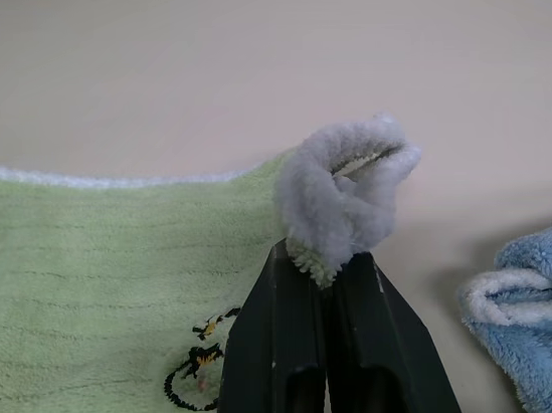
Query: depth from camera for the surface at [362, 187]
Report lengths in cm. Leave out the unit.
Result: 8.7
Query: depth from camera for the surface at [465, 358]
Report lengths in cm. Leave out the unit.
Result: 12.4
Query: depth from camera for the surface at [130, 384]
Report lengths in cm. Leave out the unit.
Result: 13.6
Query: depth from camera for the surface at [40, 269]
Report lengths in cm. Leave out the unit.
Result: 17.6
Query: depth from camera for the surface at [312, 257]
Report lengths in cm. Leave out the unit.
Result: 7.1
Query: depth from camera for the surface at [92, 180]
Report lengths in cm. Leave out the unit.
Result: 21.3
